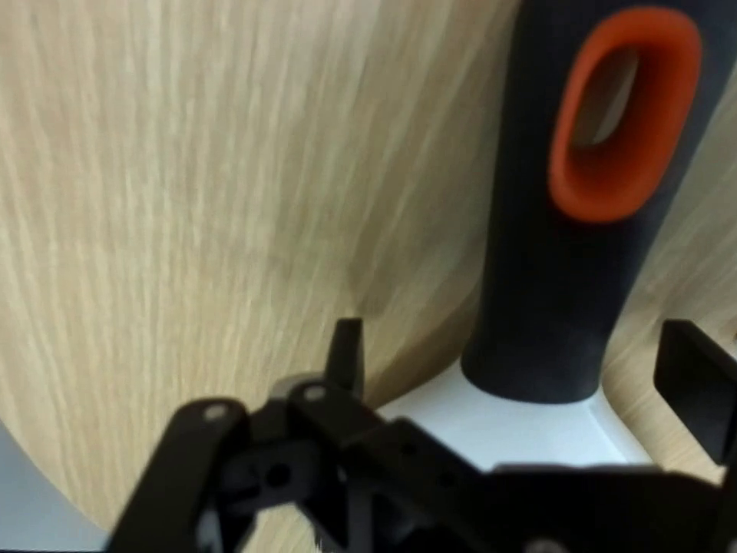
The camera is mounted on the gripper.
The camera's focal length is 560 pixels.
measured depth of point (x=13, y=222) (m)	0.18
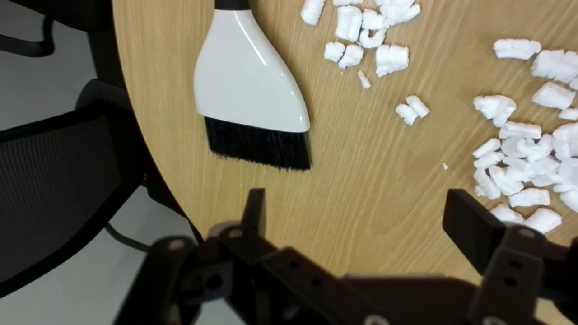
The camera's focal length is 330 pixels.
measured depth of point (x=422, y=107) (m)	0.32
